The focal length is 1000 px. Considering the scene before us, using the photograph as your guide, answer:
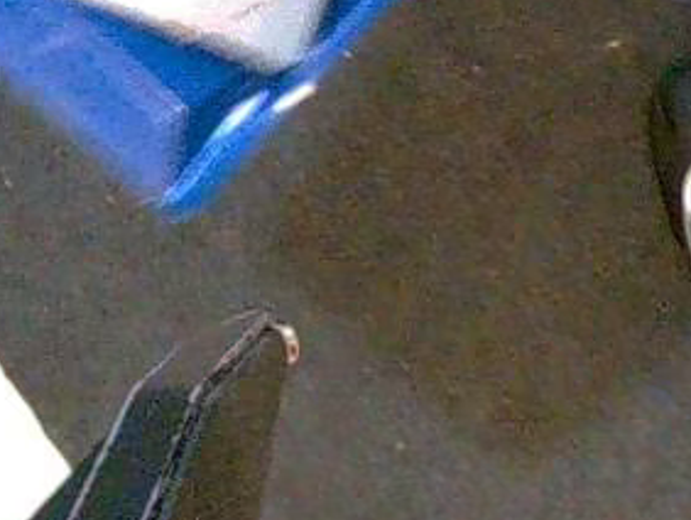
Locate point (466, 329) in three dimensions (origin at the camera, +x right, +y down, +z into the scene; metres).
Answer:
(0.081, 0.047, 0.666)

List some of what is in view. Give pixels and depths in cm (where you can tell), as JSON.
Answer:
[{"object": "black mat", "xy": [464, 248], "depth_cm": 65.3}, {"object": "blue bin", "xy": [47, 3]}]

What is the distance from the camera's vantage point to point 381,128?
2.136 ft

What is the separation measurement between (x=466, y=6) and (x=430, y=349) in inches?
8.97

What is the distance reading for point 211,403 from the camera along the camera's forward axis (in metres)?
0.088

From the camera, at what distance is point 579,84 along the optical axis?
2.000ft

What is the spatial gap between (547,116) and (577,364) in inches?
6.54

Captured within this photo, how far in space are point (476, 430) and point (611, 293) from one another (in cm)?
13.4

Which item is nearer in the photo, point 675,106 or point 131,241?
point 675,106

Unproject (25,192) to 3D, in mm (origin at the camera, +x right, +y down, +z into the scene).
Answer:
(-220, -48, 742)

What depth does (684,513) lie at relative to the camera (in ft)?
2.170

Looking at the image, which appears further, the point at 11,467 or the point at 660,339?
the point at 11,467

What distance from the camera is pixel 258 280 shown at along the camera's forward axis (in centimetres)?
69.8

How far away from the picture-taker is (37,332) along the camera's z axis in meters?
0.766

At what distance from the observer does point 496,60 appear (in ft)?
2.039

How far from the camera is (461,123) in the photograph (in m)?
0.636

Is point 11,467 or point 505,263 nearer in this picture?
point 505,263

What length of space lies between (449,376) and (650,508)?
16.6 cm
